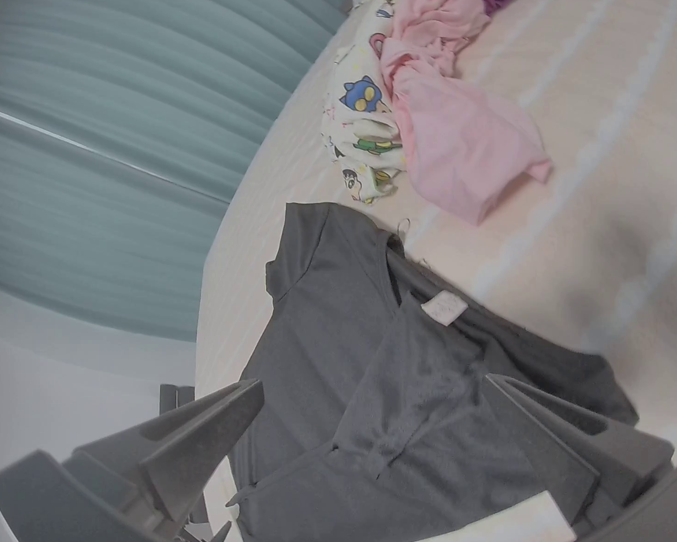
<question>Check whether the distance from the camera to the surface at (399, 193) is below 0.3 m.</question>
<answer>yep</answer>
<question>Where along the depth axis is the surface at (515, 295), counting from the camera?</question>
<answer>It's about 0.128 m away.</answer>
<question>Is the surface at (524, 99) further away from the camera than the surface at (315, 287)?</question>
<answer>nope</answer>
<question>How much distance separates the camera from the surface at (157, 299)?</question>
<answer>The surface at (157, 299) sits about 1.850 m away.</answer>
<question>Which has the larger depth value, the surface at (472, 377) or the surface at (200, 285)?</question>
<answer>The surface at (200, 285) is further away.</answer>
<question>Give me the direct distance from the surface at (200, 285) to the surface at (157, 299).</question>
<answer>Estimated: 0.444 m.</answer>
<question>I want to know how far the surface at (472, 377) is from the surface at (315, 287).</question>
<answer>~0.219 m</answer>
